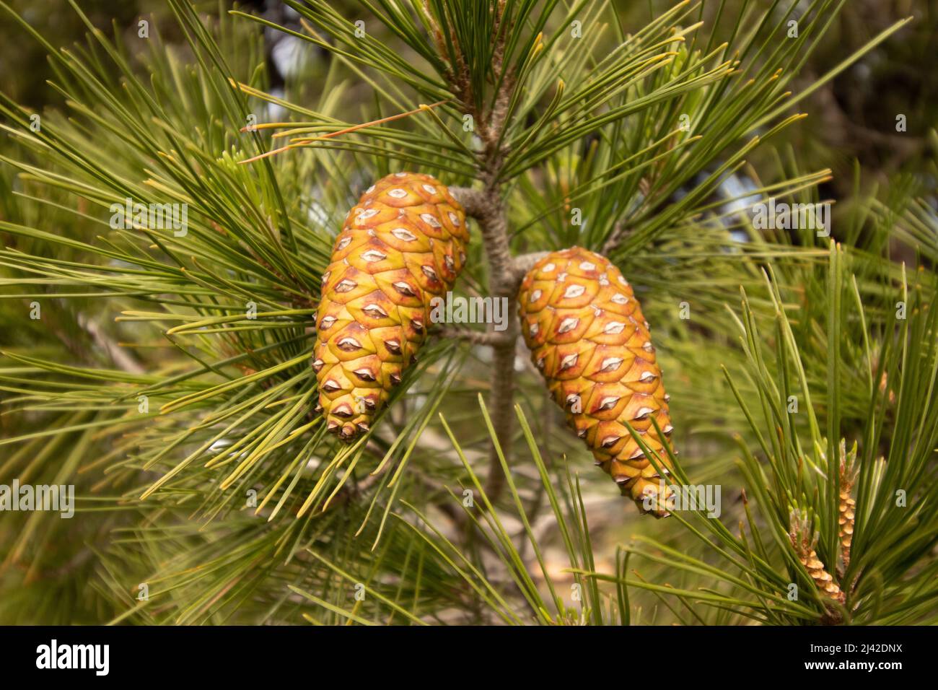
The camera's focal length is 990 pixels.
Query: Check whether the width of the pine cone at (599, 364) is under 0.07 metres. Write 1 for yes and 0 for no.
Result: 1
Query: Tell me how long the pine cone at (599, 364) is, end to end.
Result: 0.090 metres
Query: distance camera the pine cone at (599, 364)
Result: 0.310 metres
